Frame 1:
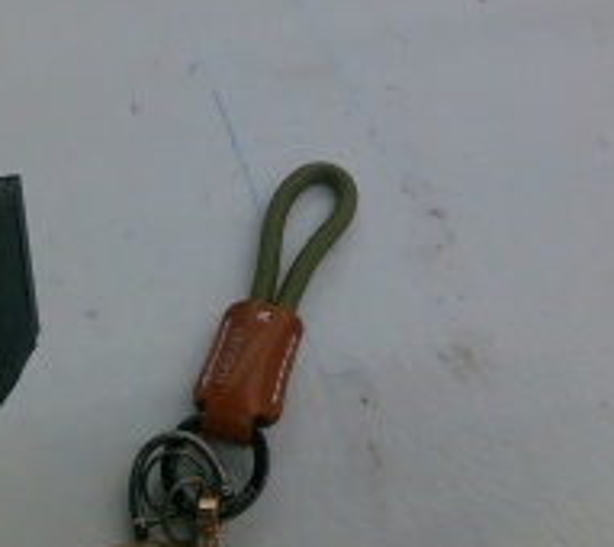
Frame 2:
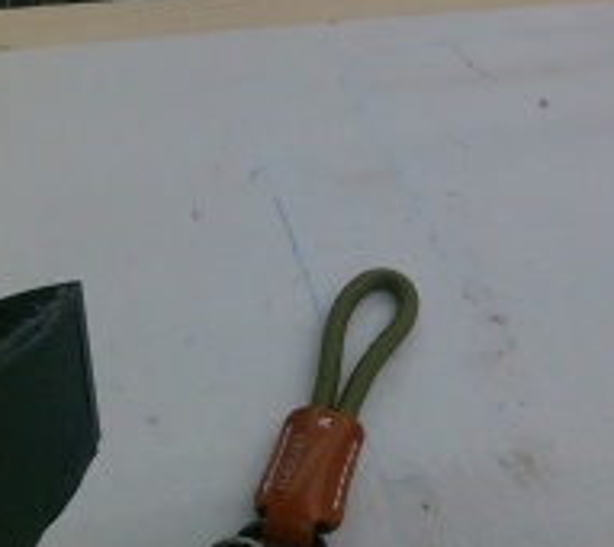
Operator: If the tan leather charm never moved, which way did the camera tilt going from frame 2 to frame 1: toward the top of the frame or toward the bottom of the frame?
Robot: toward the bottom of the frame
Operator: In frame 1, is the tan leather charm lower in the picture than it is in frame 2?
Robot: no
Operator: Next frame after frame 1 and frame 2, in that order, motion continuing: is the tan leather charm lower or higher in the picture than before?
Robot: lower
